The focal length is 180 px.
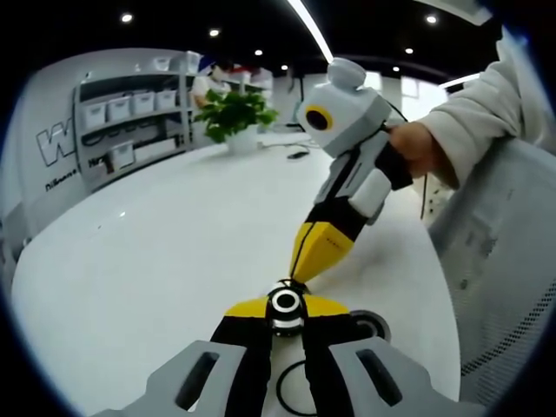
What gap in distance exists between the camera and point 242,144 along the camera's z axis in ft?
2.40

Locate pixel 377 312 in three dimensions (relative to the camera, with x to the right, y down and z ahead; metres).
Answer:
(0.078, 0.083, 0.123)

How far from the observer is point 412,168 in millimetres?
154

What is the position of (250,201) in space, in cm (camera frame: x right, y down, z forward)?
(-5.7, -1.9, 31.7)

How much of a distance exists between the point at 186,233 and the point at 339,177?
0.698 ft

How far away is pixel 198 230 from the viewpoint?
0.797 feet

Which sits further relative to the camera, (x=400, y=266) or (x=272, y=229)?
(x=272, y=229)

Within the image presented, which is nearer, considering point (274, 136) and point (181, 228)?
point (181, 228)

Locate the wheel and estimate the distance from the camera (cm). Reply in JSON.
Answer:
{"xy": [285, 301], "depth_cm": 11.4}

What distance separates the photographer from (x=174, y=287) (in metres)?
0.15

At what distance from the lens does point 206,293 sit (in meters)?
0.15

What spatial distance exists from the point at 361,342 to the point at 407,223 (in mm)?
241

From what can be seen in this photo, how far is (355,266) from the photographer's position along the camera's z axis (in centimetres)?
17.4

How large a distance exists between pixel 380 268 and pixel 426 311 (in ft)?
0.23

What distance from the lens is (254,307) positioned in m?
0.09

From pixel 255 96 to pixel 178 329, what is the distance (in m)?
0.81

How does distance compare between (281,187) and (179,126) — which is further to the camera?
(179,126)

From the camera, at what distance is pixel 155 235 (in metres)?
0.23
